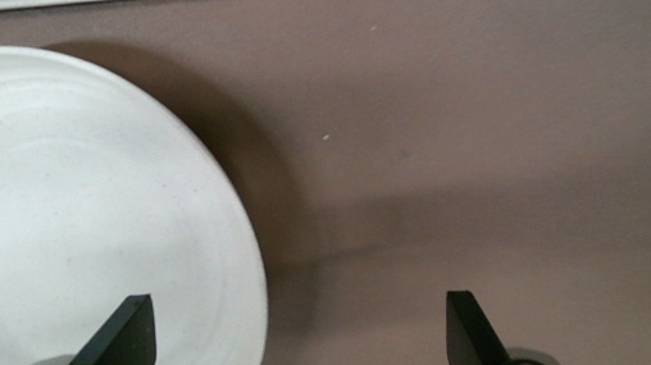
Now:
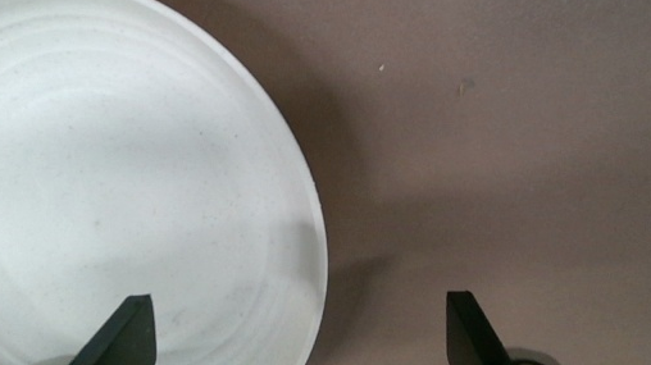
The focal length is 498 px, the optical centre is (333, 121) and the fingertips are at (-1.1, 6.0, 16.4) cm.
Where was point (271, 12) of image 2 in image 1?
[226, 82]
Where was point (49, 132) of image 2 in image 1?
[27, 176]
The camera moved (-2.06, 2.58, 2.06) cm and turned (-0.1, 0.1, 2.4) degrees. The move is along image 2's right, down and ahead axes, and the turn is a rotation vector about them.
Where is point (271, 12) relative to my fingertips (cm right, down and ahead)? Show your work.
Match in image 1: (226, 82)
Lens distortion: small
Without the rotation = (226, 82) rotated by (0.1, -0.1, -2.4) degrees = (224, 86)
Parallax in y = 86 - 12 = 74 px
Pixels from centre = 86 - 121 = -35 px
Depth = (focal length * move down - pixels from centre * move ahead) / parallax = (498 * 2.58 - (-35) * 2.06) / 74 = (1284.84 - (-72.1)) / 74 = 1356.94 / 74 = 18.3 cm
Right of the camera = (x - centre x) * depth / focal length = (271 - 333) * 18.3 / 498 = -2.3 cm
Down from the camera = (y - centre y) * depth / focal length = (12 - 121) * 18.3 / 498 = -4.0 cm
Offset = (right, down, depth) - fingertips = (-2.3, -4.0, 18.3) - (-1.1, 6.0, 16.4) = (-1.2, -10.0, 1.9) cm
Between the fingers? no
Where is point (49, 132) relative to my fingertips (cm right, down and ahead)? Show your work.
Match in image 1: (27, 176)
Lens distortion: small
Without the rotation = (27, 176) rotated by (0.1, -0.1, -2.4) degrees = (28, 188)
Parallax in y = 188 - 132 = 56 px
Pixels from centre = 188 - 121 = 67 px
Depth = (focal length * move down - pixels from centre * move ahead) / parallax = (498 * 2.58 - 67 * 2.06) / 56 = (1284.84 - 138.02) / 56 = 1146.82 / 56 = 20.5 cm
Right of the camera ≈ -11.9 cm
Down from the camera ≈ 0.5 cm
Offset = (right, down, depth) - fingertips = (-11.9, 0.5, 20.5) - (-1.1, 6.0, 16.4) = (-10.8, -5.5, 4.1) cm
Between the fingers? no
